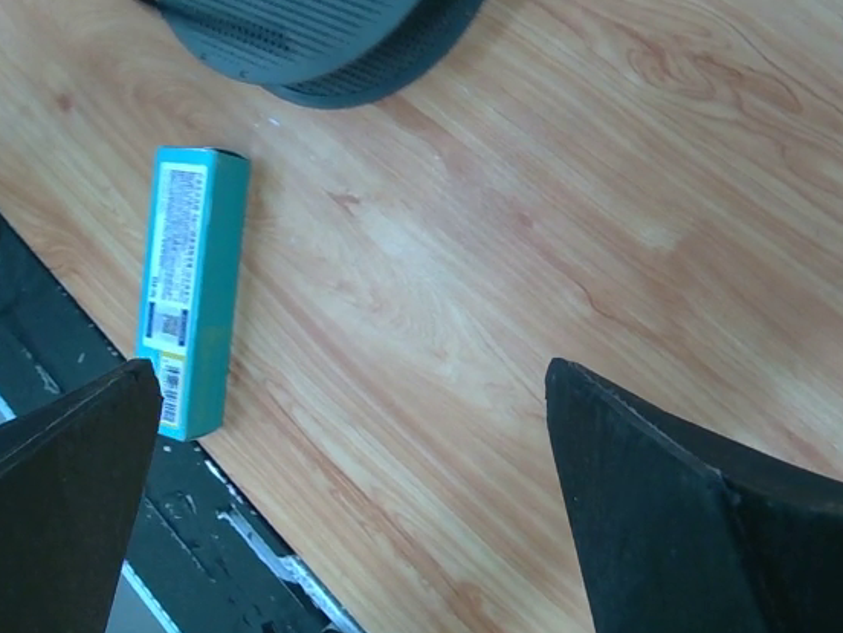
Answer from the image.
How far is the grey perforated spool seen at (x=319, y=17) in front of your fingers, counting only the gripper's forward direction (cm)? 24.2 cm.
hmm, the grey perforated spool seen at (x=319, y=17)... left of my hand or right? Left.
